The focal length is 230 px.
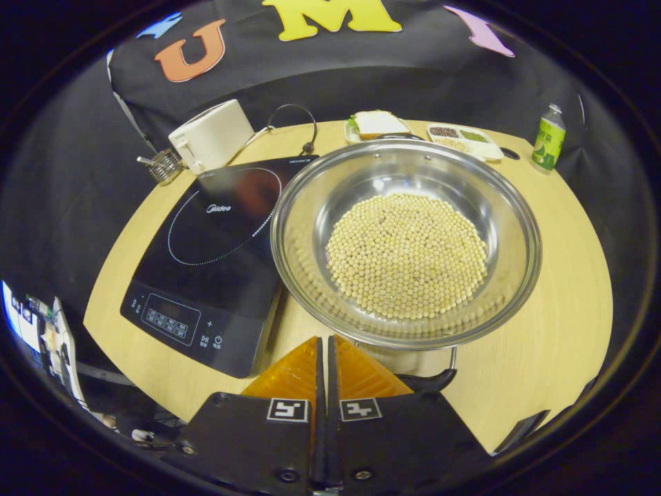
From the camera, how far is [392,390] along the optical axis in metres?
0.077

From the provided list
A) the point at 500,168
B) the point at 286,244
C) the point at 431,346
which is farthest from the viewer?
the point at 500,168

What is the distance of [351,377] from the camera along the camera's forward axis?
91 mm

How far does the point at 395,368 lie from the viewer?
190 mm

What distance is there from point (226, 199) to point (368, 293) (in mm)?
262

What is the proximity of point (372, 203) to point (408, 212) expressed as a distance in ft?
0.171

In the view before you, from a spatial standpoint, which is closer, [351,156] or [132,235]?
[351,156]

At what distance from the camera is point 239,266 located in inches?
9.17

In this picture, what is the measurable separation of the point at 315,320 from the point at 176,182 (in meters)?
0.601

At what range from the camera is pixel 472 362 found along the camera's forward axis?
17.0 cm

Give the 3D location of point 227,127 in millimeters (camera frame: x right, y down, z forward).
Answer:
(-260, -354, 446)

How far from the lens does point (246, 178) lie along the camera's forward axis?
0.338 m

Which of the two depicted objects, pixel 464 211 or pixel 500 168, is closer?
pixel 464 211

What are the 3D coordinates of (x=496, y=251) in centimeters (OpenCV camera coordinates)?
(20.4, 0.3, 21.7)

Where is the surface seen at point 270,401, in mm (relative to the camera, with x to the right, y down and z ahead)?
(-22, 65, 62)

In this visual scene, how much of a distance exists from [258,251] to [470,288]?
243 mm

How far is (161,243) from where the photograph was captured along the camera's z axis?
283 millimetres

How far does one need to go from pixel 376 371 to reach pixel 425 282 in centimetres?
15.6

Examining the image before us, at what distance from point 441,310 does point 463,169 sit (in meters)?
0.216

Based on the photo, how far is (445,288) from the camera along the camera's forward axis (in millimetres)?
215

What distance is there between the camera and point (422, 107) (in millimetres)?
526

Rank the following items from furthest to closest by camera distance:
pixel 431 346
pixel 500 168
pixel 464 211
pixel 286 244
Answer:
pixel 500 168
pixel 464 211
pixel 286 244
pixel 431 346

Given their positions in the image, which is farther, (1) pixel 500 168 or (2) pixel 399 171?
(1) pixel 500 168
